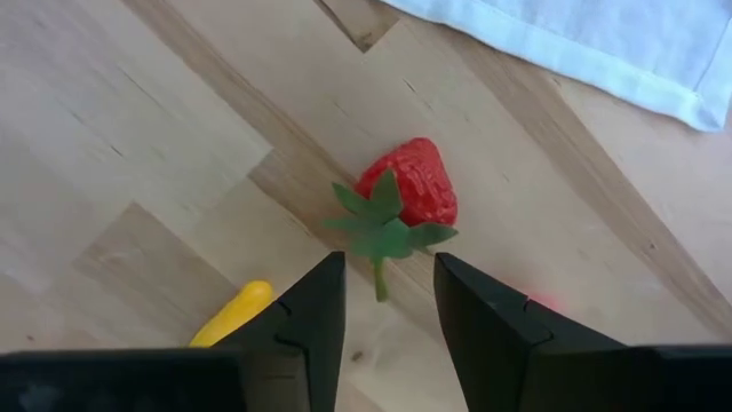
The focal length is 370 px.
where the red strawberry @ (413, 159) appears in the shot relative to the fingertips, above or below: above
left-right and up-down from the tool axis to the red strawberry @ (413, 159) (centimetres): 0.6 to the right, 2.6 up
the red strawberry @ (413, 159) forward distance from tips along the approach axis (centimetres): 2.5
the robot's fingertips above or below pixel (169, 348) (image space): above
